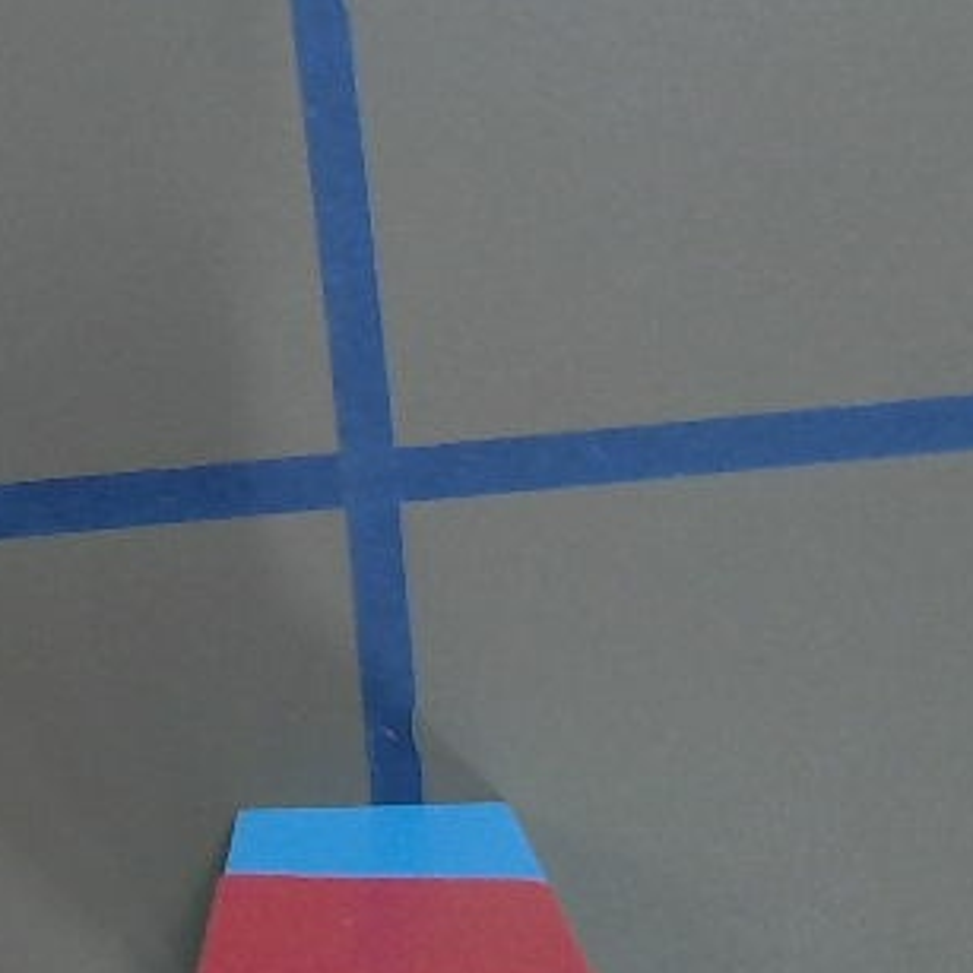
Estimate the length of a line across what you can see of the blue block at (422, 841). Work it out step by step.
Actual span ≈ 5.0 cm
Edge pixels: (232, 841), (527, 841)
Span in the image = 527 - 232 = 295 px
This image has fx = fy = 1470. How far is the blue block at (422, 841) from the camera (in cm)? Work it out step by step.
Distance from the camera = focal length · actual span / span in the image = 1470 · 5.0 / 295 = 24.9 cm
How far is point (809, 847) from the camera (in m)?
0.273
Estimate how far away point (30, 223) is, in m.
0.262
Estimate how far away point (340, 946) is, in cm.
20.4
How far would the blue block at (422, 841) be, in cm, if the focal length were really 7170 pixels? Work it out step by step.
Distance from the camera = focal length · actual span / span in the image = 7170 · 5.0 / 295 = 121.5 cm
